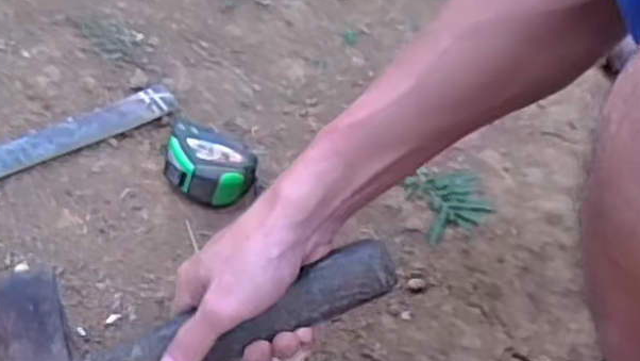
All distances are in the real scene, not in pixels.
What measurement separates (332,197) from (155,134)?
293 millimetres

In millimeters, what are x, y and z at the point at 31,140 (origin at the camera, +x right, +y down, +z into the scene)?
(-257, -36, 637)

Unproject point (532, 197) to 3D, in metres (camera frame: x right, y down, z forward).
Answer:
(0.191, 0.015, 0.723)

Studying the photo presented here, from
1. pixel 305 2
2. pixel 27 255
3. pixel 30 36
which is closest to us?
pixel 27 255

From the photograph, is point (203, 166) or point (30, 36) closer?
point (203, 166)

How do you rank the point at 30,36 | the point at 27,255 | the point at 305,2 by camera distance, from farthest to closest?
the point at 305,2 → the point at 30,36 → the point at 27,255

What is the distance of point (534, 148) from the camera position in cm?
76.2

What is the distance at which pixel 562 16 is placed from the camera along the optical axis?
1.391ft

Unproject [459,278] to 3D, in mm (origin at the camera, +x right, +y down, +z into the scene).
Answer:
(115, 82, 656)

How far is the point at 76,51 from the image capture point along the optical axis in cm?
71.8

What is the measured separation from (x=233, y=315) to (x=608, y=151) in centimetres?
25.8

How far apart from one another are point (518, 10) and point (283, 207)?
167mm

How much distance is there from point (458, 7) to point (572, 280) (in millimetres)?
326

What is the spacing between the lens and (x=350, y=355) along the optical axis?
1.977ft

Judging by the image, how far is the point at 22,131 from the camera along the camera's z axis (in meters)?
0.647

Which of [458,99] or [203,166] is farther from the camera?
[203,166]

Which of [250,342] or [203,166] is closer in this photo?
[250,342]

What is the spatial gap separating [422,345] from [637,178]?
0.413 metres

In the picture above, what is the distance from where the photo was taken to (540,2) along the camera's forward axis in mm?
421

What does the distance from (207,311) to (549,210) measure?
1.274ft

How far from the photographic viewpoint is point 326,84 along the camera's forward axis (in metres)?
0.761

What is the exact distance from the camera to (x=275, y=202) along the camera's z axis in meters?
0.438

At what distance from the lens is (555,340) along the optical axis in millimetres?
640
